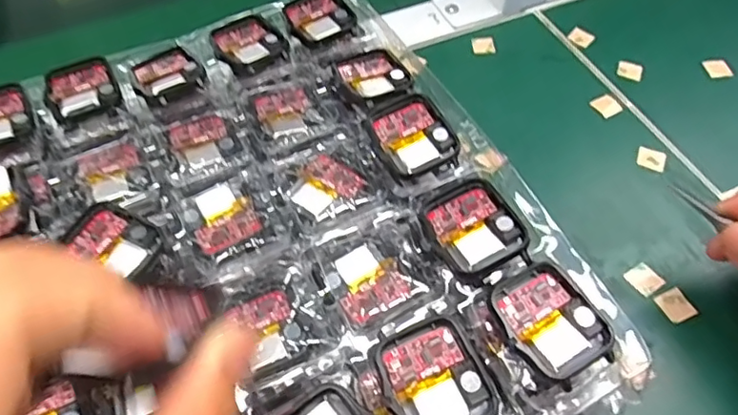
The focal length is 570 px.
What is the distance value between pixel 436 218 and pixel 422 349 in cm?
6.1

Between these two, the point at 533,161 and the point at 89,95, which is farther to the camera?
the point at 533,161

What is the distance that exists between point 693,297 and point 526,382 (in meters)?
0.130

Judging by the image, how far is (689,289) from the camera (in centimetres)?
30.7

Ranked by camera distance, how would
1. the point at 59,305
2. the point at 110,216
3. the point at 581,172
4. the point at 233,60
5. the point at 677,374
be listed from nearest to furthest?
1. the point at 59,305
2. the point at 110,216
3. the point at 677,374
4. the point at 233,60
5. the point at 581,172

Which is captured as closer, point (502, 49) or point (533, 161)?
point (533, 161)

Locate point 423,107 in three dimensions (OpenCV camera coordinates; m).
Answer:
(0.028, -0.052, 0.293)

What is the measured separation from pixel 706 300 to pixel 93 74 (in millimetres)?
351

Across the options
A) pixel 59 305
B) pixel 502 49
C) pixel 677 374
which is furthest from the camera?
pixel 502 49

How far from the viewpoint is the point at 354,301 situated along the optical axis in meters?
0.254

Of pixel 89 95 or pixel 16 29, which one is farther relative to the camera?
pixel 16 29

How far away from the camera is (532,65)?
39.9cm

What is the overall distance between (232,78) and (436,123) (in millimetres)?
124

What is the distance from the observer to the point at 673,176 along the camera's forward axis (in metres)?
0.347

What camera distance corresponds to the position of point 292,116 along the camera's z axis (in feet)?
1.027

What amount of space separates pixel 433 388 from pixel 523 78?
0.245 meters

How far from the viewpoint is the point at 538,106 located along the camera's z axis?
380mm

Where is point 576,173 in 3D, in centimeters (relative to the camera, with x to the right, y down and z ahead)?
(12.5, -2.1, 34.9)

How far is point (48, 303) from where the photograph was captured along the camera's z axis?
0.110 m

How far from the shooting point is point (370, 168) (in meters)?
0.290

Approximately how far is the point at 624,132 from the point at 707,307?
12.1cm

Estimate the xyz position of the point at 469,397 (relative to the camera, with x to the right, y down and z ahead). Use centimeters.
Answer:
(3.8, 7.1, 22.0)

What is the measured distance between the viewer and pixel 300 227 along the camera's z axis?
0.882 feet
